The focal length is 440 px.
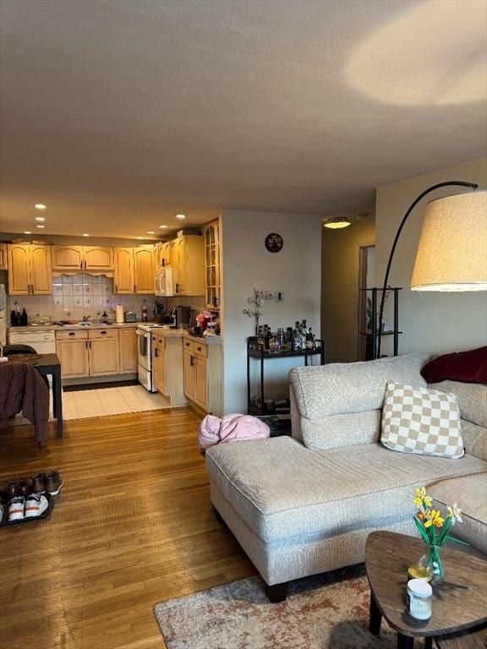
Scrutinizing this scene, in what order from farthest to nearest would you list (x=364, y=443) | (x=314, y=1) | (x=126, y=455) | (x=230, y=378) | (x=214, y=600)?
1. (x=230, y=378)
2. (x=126, y=455)
3. (x=364, y=443)
4. (x=214, y=600)
5. (x=314, y=1)

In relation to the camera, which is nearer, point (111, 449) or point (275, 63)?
point (275, 63)

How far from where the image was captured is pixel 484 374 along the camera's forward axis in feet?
9.11

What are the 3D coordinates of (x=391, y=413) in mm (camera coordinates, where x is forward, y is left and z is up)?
(2785, -933, -564)

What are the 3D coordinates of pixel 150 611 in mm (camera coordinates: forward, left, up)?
(2016, 424, -1314)

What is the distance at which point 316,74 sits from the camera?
5.88ft

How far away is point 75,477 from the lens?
3.45m

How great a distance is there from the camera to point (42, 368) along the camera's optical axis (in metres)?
4.18

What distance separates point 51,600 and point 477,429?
8.34 ft

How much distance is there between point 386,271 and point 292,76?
2151 millimetres

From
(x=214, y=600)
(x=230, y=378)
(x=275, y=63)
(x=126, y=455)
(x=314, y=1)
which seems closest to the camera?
(x=314, y=1)

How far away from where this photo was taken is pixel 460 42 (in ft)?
5.16

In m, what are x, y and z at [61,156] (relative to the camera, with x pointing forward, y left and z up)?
(2.84, 1.17, 1.08)

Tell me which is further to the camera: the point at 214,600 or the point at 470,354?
the point at 470,354

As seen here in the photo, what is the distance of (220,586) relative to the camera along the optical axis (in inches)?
85.7

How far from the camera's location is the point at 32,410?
383cm

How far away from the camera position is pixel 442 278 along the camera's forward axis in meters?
1.37

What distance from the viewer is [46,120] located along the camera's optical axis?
225cm

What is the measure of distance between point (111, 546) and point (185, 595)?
2.10 ft

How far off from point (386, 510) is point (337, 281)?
4619 mm

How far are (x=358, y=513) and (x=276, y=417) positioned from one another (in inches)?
67.9

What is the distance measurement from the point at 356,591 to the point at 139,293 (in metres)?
6.03

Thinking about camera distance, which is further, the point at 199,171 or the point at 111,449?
the point at 111,449
